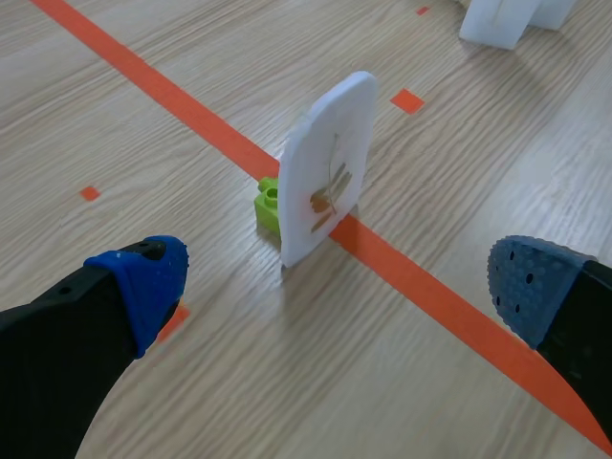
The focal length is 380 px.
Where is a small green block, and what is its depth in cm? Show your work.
Position in the image: (270, 204)
Edge pixels: (265, 178), (268, 229)
Apparent size = √((268 − 265)² + (229 − 178)²) = 51 px
Actual size ≈ 2.8 cm
Distance from the camera = focal length × actual size ÷ apparent size = 380 × 2.8 ÷ 51 = 20.9 cm
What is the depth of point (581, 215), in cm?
22.0
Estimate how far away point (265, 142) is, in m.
0.233
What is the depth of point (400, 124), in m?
0.246
